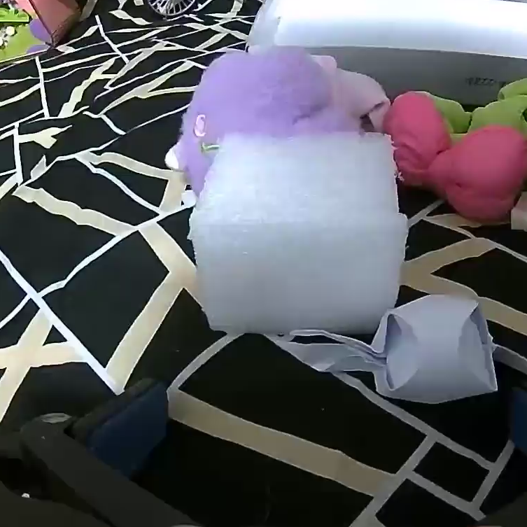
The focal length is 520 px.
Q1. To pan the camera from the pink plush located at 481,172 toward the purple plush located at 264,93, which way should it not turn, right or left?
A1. right

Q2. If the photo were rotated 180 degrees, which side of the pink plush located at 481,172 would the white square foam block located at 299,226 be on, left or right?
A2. right

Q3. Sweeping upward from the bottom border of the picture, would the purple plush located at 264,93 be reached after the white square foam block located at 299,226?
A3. yes

